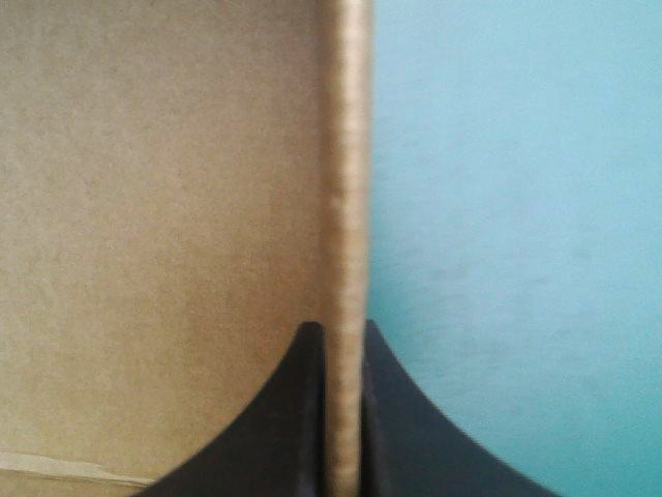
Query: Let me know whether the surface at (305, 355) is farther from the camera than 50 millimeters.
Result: Yep.
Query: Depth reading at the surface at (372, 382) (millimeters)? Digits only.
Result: 90
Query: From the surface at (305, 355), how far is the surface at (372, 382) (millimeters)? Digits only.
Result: 16
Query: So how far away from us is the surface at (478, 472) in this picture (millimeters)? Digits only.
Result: 64
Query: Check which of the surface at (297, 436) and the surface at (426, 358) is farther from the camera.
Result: surface at (426, 358)
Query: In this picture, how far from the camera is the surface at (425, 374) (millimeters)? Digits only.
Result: 188
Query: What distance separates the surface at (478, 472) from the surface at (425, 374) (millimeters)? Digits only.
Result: 127
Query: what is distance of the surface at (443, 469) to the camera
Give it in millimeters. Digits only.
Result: 65
